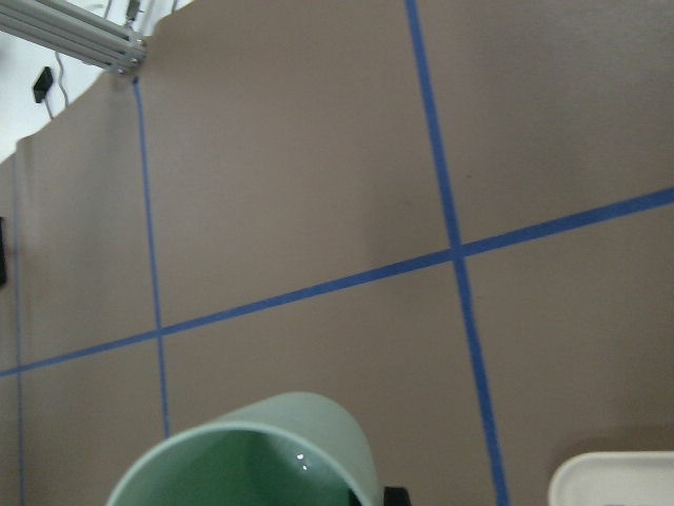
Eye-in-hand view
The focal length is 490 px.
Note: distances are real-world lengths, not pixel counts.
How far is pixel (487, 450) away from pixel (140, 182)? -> 44.3 cm.
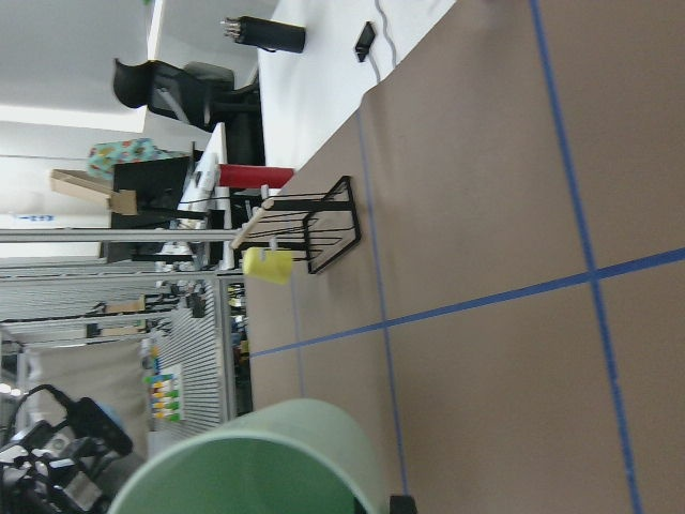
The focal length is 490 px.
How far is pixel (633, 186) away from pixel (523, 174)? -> 11.2 cm.
